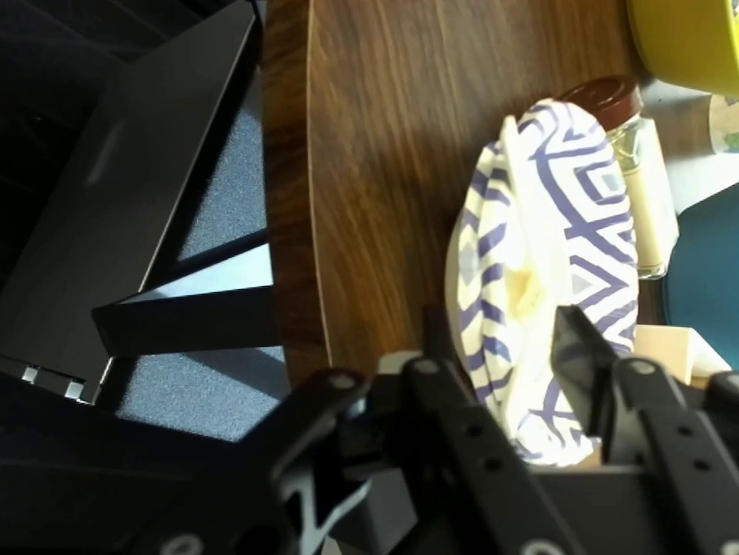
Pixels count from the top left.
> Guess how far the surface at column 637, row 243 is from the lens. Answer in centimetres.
29.2
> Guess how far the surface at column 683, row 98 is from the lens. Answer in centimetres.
47.5
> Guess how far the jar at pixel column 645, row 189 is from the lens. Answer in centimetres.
27.6
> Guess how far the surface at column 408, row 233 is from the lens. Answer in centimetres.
21.3
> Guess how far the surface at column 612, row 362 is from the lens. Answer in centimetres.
12.9
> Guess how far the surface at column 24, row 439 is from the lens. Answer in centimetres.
103.3
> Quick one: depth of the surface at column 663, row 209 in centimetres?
29.6
